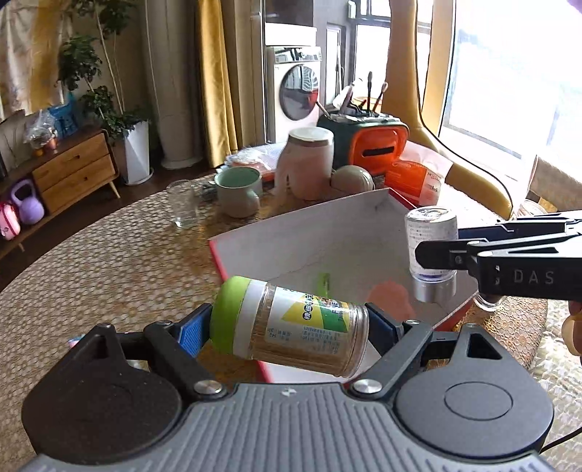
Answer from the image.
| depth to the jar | 5 inches |
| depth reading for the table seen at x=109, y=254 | 17 inches |
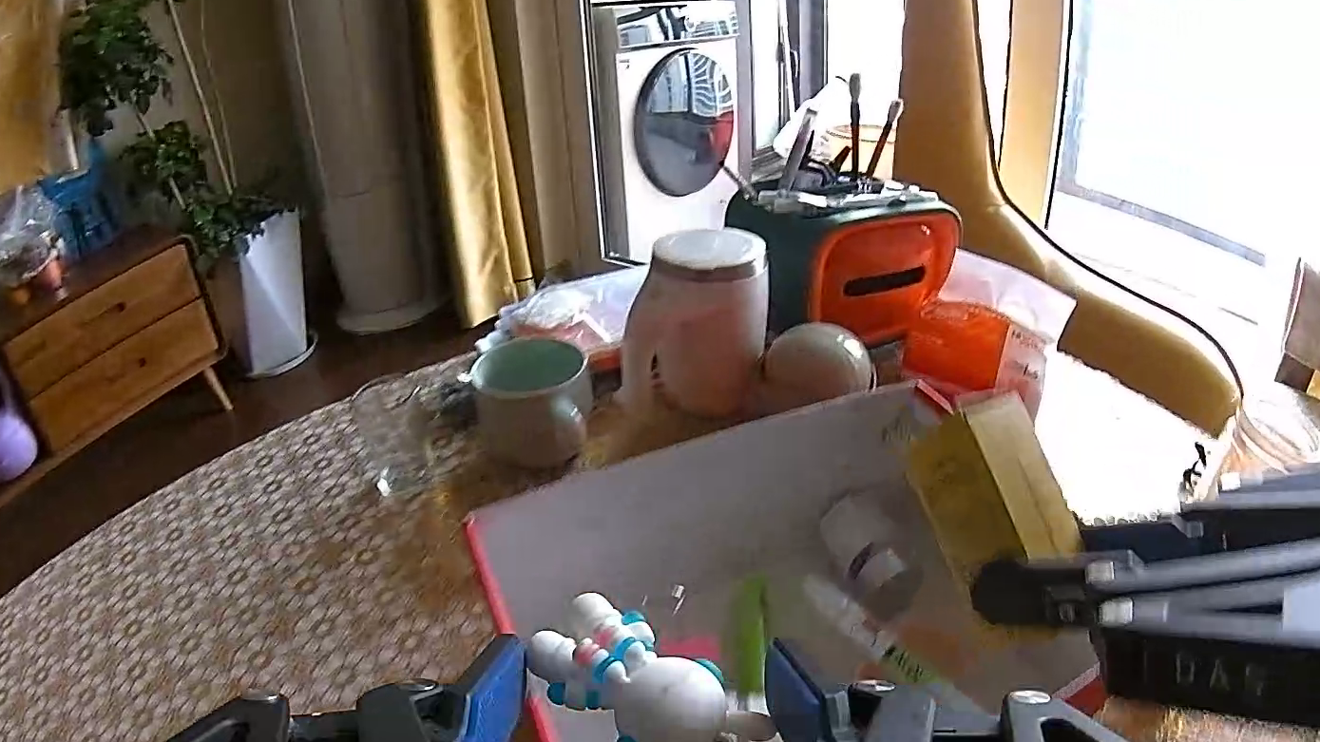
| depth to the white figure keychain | 5 inches |
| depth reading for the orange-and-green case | 22 inches |
